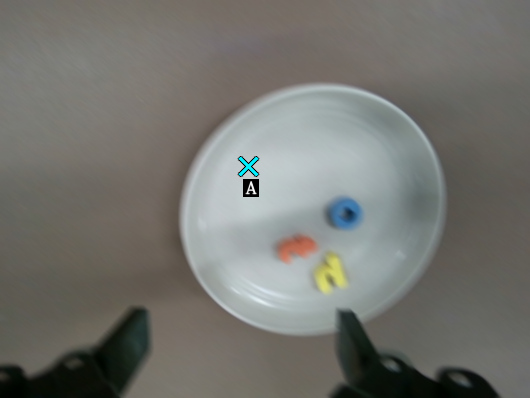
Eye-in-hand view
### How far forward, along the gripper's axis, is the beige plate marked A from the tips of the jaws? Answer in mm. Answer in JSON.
{"value_mm": 84}

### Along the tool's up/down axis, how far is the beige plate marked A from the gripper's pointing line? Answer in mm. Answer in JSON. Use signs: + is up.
{"up_mm": 76}

